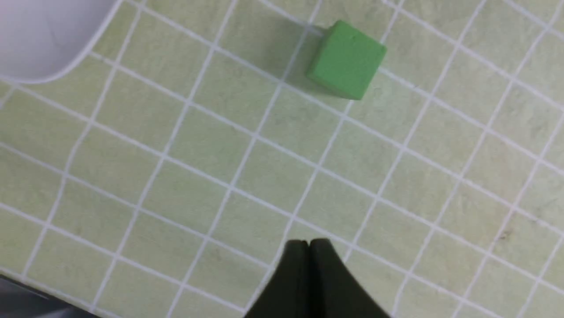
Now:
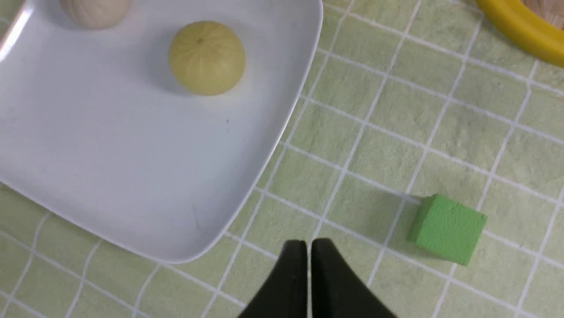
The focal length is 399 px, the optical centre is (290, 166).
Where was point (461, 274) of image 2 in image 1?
[356, 112]
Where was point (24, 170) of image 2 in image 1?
out of view
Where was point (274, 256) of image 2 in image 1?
[158, 85]
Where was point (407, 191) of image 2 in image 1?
[310, 21]
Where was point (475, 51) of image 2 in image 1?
out of view
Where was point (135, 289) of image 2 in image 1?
out of view
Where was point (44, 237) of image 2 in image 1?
out of view
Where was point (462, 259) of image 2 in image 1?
[357, 92]
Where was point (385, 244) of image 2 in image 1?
[283, 78]
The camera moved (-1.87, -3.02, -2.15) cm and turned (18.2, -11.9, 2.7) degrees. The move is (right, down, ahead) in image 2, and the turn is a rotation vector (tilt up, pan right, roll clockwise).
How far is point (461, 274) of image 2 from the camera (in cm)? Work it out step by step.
Match in image 1: (356, 112)
Lens distortion: small
With the camera's turn undone = (356, 112) rotated by (-18.2, 11.9, -2.7) degrees = (447, 236)
Disparity in y = 236 - 274 = -38 px
Pixels from centre = 236 - 166 = 70 px
Depth = (focal length * move down - pixels from centre * move ahead) / disparity = (399 * (-3.02) - 70 * (-2.15)) / (-38) = (-1204.98 - (-150.5)) / (-38) = -1054.48 / (-38) = 27.7 cm
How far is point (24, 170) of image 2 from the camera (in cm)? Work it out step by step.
Match in image 1: out of view, so can't triangulate
Estimated depth ~ 32.1 cm
